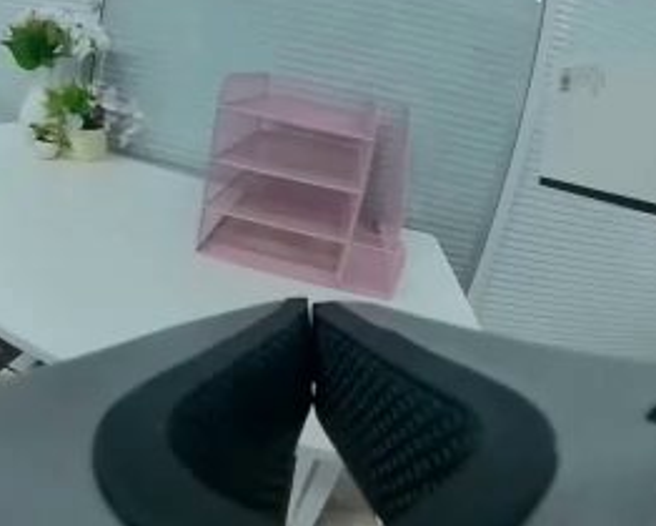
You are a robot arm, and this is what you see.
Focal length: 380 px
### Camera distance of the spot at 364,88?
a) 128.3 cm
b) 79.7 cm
b

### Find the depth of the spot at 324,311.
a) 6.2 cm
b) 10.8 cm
b

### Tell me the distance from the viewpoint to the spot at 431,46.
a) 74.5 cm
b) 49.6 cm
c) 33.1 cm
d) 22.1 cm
a

